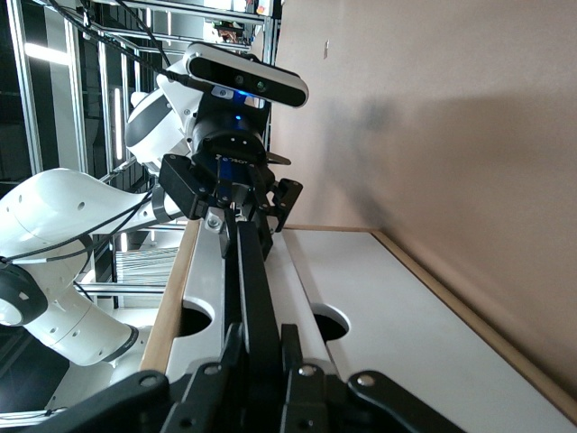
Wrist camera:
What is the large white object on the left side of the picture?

It is a white robotic arm.

Tell me how far into the scene the bar @ (254, 280) sits, measured from the camera. (in cm) A rough figure will do. Answer in a sentence.

The distance from the camera to the bar @ (254, 280) is 17 cm.

I want to know how far the surface at (471, 419) is from the camera. (in cm) A rough figure will do. Answer in a sentence.

The surface at (471, 419) sits 15 cm from the camera.

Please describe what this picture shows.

The picture shows a black gripper in the foreground facing a white robotic arm fitted with a camera and a black end effector, beside white panels with round holes and a plain brownish surface, with metal framing and lights in the background.

I want to know how far the surface at (215, 365) is from the camera. (in cm) A rough figure will do. Answer in a sentence.

The surface at (215, 365) sits 12 cm from the camera.

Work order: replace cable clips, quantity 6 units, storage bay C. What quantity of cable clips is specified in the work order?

6 units

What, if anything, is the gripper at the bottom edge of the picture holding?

It does not appear to be holding any distinct object.

